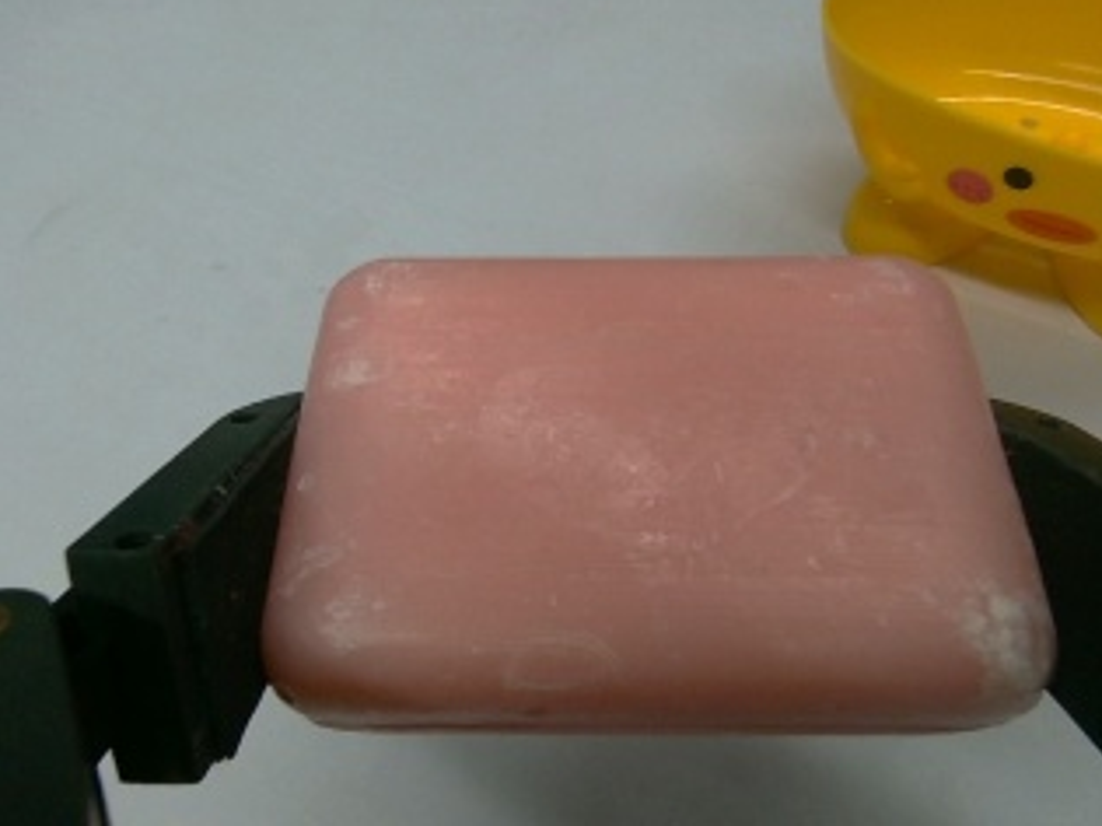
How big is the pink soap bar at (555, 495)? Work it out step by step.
Physical span ≈ 7.2 cm
Opposite edges: (288, 495), (1012, 495)
Apparent span = 1012 − 288 = 724 px
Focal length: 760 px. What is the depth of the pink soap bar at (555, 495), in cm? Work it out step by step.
Distance from the camera = focal length × physical span ÷ apparent span = 760 × 7.2 ÷ 724 = 7.6 cm
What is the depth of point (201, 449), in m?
0.081
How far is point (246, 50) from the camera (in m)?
0.287
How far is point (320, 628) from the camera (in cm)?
6.9
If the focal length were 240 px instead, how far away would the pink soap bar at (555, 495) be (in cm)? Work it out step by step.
Distance from the camera = focal length × physical span ÷ apparent span = 240 × 7.2 ÷ 724 = 2.4 cm
